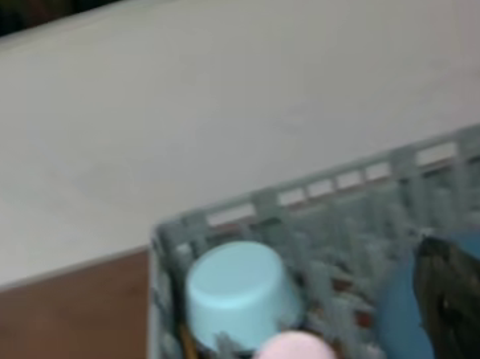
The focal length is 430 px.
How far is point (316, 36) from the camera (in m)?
0.639
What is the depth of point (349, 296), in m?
0.459
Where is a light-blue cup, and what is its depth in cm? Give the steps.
Pixel: (241, 294)
Opposite edges: (188, 321), (287, 272)
Span in pixels = √((287 − 188)² + (321 − 272)²) = 110 px
Actual span ≈ 10.8 cm
Distance = focal length × actual span / span in pixels = 430 × 10.8 / 110 = 42.2 cm
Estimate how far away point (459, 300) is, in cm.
7.4
